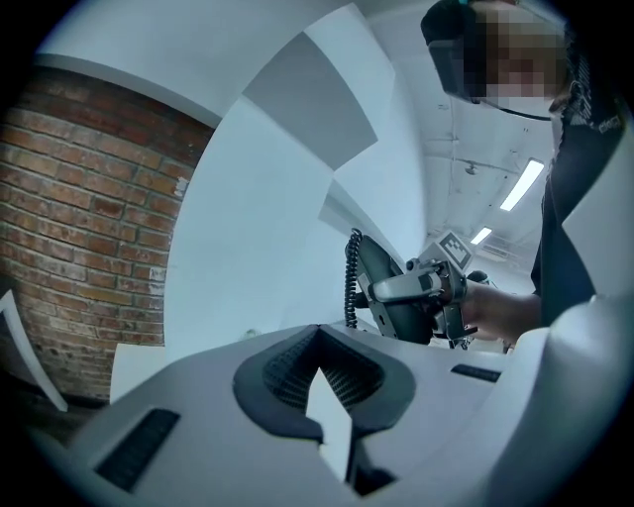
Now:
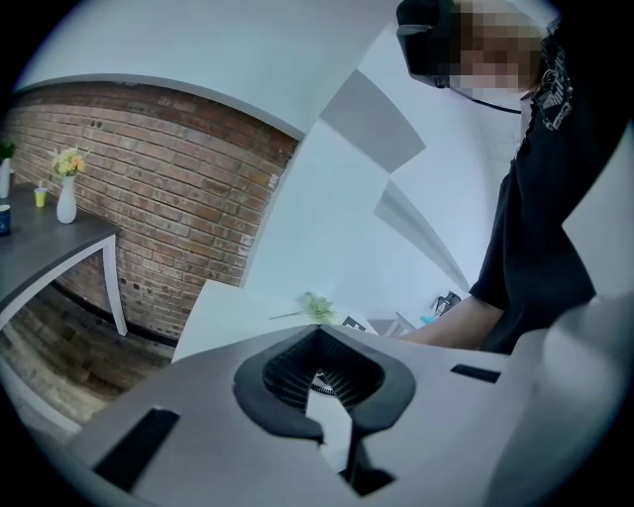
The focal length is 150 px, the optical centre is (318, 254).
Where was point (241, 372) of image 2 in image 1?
on the gripper
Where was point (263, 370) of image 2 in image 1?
on the gripper
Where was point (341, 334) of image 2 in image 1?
on the gripper
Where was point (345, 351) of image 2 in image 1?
on the gripper
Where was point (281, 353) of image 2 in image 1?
on the gripper
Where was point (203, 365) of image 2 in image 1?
on the gripper
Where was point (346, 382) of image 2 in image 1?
on the gripper
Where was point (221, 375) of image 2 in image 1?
on the gripper
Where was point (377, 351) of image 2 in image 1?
on the gripper
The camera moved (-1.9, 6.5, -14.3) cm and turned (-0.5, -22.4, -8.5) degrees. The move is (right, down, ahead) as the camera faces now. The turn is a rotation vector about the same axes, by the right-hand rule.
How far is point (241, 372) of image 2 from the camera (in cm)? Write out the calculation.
In image 1: it moves with the camera, so can't triangulate
Depth by eye ≈ 4.9 cm
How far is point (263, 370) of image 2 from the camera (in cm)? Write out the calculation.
In image 1: it moves with the camera, so can't triangulate
Depth by eye ≈ 5.4 cm
